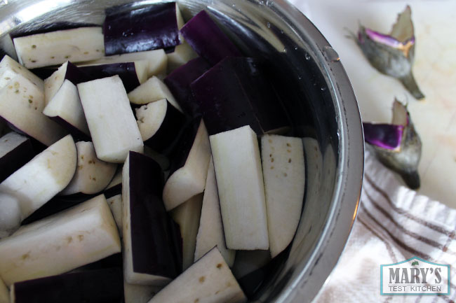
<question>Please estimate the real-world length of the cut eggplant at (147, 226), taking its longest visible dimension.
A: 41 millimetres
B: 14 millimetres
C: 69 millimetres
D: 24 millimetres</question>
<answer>C</answer>
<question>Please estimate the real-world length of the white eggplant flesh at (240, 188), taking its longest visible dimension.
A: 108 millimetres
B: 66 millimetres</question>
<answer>B</answer>
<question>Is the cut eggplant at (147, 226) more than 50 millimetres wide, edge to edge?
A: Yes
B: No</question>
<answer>B</answer>
